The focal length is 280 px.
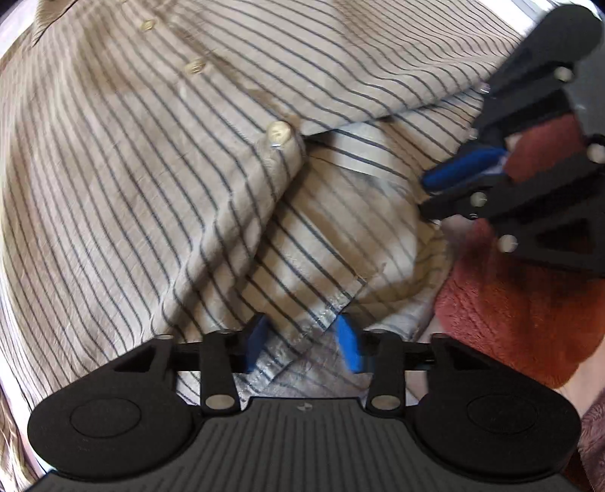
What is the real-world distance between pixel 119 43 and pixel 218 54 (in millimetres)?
110

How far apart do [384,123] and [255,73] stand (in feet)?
0.32

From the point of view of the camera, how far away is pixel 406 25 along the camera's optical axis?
181mm

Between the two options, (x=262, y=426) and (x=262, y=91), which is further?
(x=262, y=91)

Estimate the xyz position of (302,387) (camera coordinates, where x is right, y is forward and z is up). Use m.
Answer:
(-0.001, 0.153, -0.081)

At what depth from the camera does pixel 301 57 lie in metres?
0.16

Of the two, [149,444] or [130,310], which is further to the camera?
[130,310]

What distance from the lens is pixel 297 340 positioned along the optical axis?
5.91 inches

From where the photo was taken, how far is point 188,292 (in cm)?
14.4

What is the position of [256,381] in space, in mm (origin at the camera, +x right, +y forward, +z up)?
(-28, 151, -77)

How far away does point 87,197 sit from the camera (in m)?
0.15

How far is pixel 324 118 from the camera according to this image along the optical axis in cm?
15.9

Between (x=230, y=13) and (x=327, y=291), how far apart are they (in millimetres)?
233

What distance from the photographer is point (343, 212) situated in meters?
0.16

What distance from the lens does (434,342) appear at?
8.7 centimetres

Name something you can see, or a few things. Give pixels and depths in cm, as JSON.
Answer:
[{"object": "beige striped shirt", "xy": [159, 181], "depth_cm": 15.5}]

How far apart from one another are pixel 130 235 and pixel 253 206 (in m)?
0.08

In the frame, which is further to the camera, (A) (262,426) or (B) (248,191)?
(B) (248,191)
